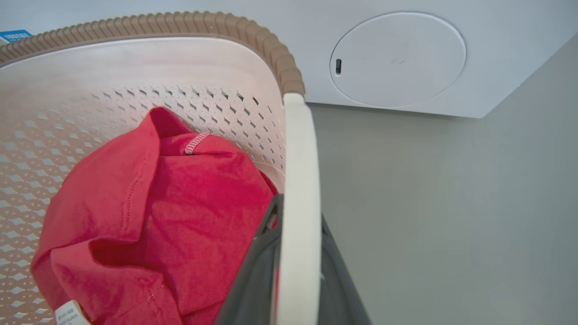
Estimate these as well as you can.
How far does the white appliance located at (397, 59) lie from the point of view of this shot, in millimetres? Leave out the unit.
193

At what distance from the camera does the point at (327, 49) appear, in millimetres? Leave out the unit.
196

Estimate depth: the point at (90, 115). Report lengths in millimetres. Leave out the unit.
198

Is the point at (491, 87) nearer the camera than the point at (385, 143) is? Reply YES or NO.
YES

